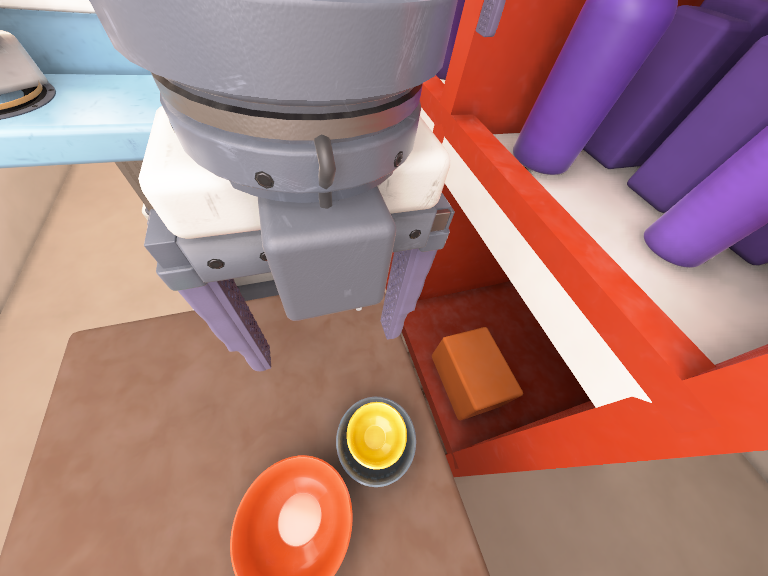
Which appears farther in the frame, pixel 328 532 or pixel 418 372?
pixel 418 372

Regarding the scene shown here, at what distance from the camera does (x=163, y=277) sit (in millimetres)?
97

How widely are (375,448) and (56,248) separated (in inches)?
78.88

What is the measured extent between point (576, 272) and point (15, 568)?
683mm

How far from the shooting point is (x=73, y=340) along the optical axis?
42.2cm

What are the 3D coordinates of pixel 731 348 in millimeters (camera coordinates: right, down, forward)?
(418, 73, 340)

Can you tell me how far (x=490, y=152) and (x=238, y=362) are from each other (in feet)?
1.708

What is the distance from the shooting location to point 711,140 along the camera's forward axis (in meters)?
0.412

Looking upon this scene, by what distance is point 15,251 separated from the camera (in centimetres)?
133.2

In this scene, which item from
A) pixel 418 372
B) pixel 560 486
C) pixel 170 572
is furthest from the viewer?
pixel 560 486

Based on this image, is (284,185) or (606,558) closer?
(284,185)

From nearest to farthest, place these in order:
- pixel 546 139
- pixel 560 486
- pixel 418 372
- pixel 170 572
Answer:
pixel 170 572 → pixel 546 139 → pixel 418 372 → pixel 560 486

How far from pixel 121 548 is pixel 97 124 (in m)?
0.496

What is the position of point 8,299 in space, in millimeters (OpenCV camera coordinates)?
(-1668, 51, 1256)

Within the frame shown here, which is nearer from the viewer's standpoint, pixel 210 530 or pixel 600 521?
pixel 210 530

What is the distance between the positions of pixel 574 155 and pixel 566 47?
0.158m

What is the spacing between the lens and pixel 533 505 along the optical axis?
1.040 m

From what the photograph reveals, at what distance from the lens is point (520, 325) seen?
109.2cm

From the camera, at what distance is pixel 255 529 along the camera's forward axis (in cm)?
31.0

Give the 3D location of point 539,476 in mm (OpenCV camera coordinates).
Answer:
(603, 731, 1097)

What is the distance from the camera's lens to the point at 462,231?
829 millimetres

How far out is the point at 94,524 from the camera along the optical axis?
31.3 cm

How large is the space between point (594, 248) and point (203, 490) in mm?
564
